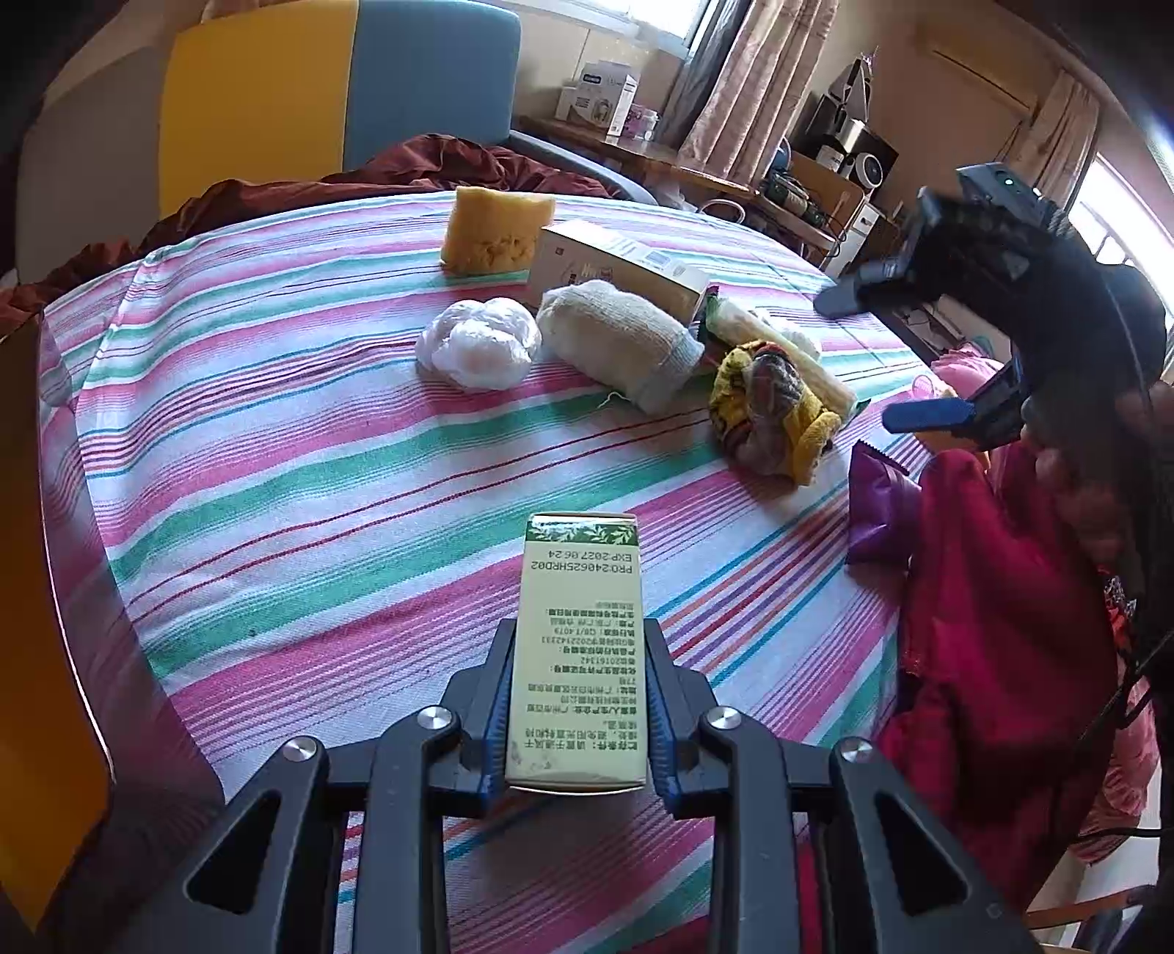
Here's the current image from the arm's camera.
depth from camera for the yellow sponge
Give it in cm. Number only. 24.0
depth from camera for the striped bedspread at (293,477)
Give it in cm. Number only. 14.1
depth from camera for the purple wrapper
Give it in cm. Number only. 18.3
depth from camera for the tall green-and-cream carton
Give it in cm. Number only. 9.7
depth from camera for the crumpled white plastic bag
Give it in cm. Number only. 16.3
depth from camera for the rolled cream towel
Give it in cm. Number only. 19.4
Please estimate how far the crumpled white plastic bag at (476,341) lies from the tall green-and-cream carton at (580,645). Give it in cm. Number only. 12.2
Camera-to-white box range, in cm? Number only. 22.1
